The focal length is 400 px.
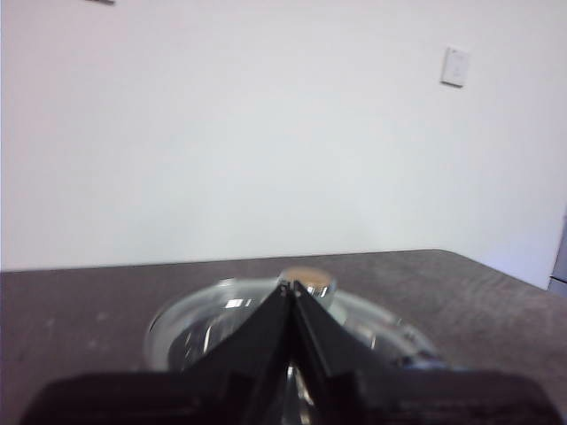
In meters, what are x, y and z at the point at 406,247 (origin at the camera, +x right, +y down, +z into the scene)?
(0.327, 0.097, 1.136)

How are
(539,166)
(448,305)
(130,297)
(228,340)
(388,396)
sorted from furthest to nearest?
1. (539,166)
2. (448,305)
3. (130,297)
4. (228,340)
5. (388,396)

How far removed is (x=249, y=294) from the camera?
407 mm

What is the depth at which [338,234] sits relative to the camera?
1.017m

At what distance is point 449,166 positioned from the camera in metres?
1.137

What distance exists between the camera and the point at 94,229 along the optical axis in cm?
75.1

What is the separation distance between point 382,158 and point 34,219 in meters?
0.766

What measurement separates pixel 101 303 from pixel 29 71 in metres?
0.394

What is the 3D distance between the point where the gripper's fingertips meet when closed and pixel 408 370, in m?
0.078

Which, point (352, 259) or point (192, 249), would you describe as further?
point (352, 259)

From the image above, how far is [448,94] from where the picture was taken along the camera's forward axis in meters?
1.070

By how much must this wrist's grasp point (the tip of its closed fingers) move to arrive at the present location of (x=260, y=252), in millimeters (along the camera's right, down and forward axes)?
(-67, 65, 793)

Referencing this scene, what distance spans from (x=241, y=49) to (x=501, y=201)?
0.943m

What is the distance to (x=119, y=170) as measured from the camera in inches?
29.40

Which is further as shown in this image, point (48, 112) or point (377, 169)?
point (377, 169)

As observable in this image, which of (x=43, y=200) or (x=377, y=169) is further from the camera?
(x=377, y=169)

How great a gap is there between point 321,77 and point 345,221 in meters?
0.355

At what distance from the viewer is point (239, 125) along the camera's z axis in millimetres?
830

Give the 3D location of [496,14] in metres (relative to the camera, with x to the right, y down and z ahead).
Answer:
(0.552, -0.531, 1.079)

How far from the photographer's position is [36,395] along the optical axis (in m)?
0.422

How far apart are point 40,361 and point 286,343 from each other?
19.15 inches

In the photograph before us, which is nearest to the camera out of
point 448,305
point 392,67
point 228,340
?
point 228,340

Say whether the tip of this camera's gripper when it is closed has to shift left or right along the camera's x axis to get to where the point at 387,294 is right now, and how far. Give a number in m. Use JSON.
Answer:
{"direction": "right", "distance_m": 0.198}

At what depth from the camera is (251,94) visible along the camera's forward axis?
0.826 meters

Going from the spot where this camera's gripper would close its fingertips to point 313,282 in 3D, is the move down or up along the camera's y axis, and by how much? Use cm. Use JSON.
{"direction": "down", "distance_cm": 2.7}

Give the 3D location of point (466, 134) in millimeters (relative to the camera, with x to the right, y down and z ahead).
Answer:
(495, -222, 1135)

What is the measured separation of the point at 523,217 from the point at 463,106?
1.594 ft
